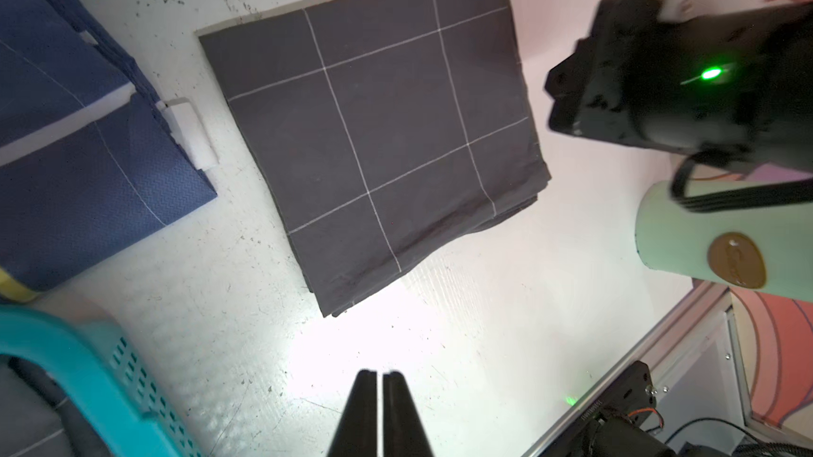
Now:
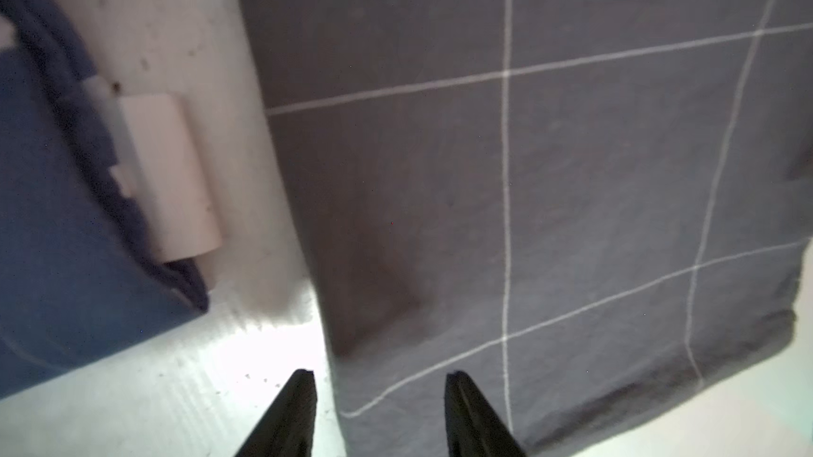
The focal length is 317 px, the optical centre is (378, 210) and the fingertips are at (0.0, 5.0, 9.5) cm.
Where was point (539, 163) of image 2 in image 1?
[352, 103]
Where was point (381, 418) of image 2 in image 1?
[311, 235]
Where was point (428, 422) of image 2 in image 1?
[339, 240]
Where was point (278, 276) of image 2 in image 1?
[248, 180]
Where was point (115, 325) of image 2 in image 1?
[189, 196]
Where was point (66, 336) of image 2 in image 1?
[170, 200]
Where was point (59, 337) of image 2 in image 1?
[167, 200]
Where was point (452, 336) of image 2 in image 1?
[338, 193]
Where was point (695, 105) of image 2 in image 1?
[424, 66]
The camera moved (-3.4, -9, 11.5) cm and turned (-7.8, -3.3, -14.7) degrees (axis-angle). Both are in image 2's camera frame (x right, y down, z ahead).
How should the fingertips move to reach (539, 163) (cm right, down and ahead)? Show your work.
In image 1: (352, 103)
Lens distortion: small
Corrected for the turn = (352, 103) rotated by (7.8, 3.3, 14.7) degrees = (404, 52)
Shift in x = 404 − 539 = -135 px
Pixels from centre = 404 − 378 = 26 px
Depth = (focal length × move right − pixels from centre × move ahead) ÷ shift = (317 × (-3.4) − 26 × 11.5) ÷ (-135) = (-1077.8 − 299) ÷ (-135) = -1376.8 ÷ (-135) = 10.2 cm
Right of the camera = (x − centre x) × depth ÷ focal length = (539 − 378) × 10.2 ÷ 317 = 5.2 cm
Down from the camera = (y − centre y) × depth ÷ focal length = (163 − 210) × 10.2 ÷ 317 = -1.5 cm
From the fingertips = (right, down, depth) − fingertips = (5.2, -1.5, 10.2) − (0.0, 5.0, 9.5) = (5.2, -6.5, 0.7) cm
Between the fingers? no
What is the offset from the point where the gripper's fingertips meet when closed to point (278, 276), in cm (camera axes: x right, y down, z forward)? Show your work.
In image 1: (248, 180)
Lens distortion: small
Corrected for the turn = (248, 180) rotated by (7.8, 3.3, 14.7) degrees = (283, 107)
Shift in y = 107 − 276 = -169 px
Pixels from centre = 107 − 210 = -103 px
Depth = (focal length × move down − pixels from centre × move ahead) ÷ shift = (317 × (-9) − (-103) × 11.5) ÷ (-169) = (-2853 − (-1184.5)) ÷ (-169) = -1668.5 ÷ (-169) = 9.9 cm
Right of the camera ≈ -3.1 cm
Down from the camera ≈ 1.9 cm
From the fingertips = (right, down, depth) − fingertips = (-3.1, 1.9, 9.9) − (0.0, 5.0, 9.5) = (-3.1, -3.1, 0.4) cm
Between the fingers? no
